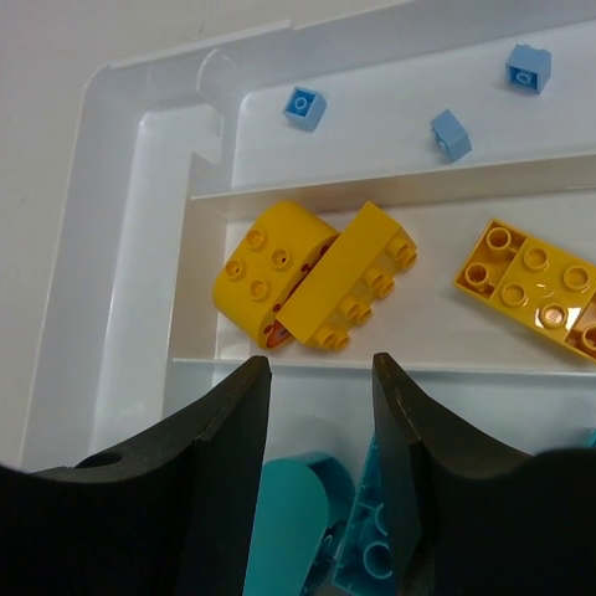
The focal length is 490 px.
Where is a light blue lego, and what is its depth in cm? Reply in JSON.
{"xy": [527, 62], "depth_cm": 20.7}
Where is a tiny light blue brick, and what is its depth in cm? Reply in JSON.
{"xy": [306, 106], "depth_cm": 25.0}
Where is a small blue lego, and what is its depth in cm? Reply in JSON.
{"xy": [450, 133], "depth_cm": 21.4}
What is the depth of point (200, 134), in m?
0.29
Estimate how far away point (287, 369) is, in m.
0.24
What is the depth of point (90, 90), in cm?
27.7
